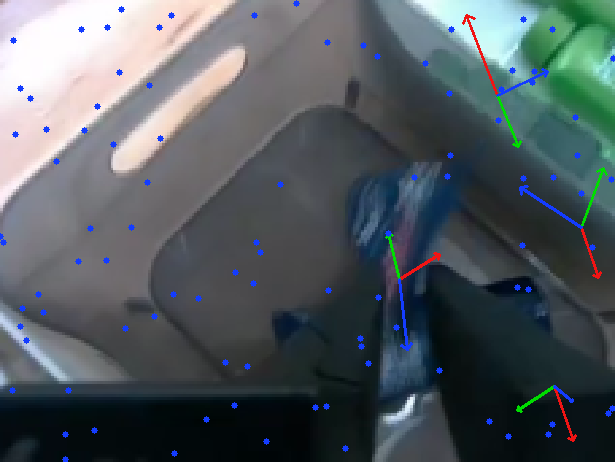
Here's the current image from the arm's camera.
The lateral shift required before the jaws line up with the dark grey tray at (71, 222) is 9.8 cm left.
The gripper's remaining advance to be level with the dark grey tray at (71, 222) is 3.8 cm.
